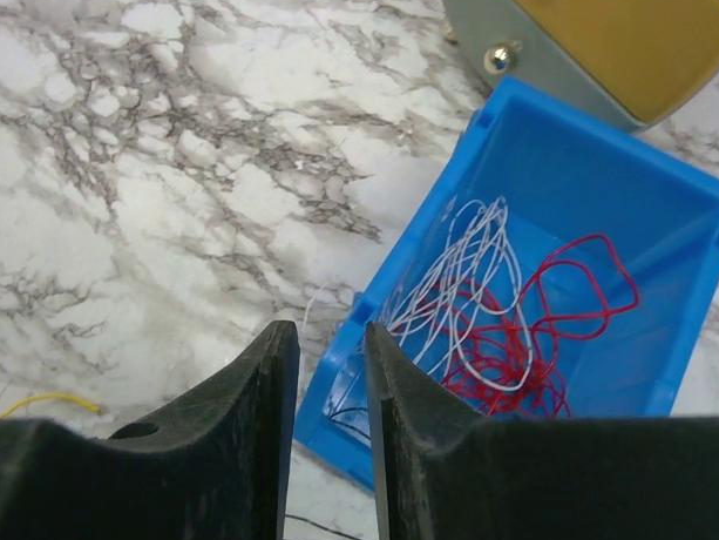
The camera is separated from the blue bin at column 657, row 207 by 31cm.
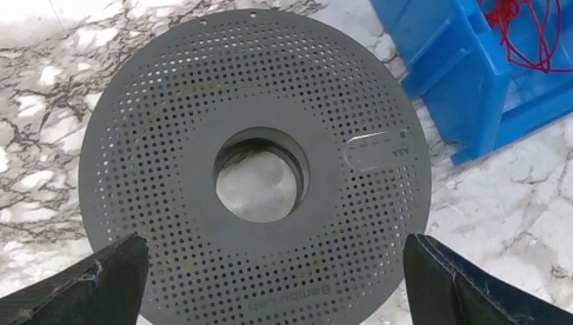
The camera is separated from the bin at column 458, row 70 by 30cm.
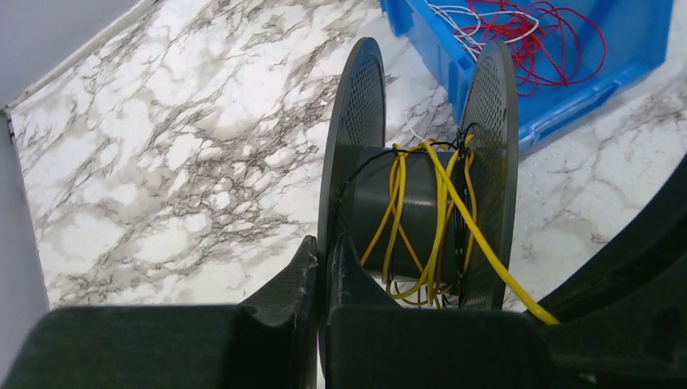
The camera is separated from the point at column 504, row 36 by 37cm.
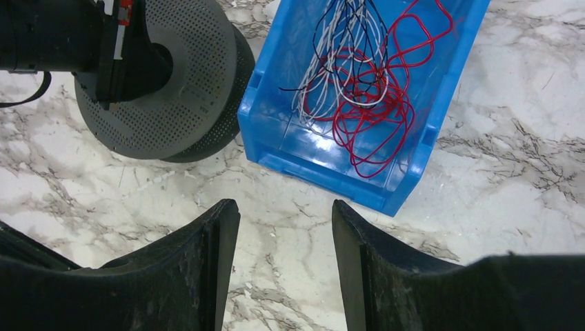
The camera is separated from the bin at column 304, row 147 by 34cm.
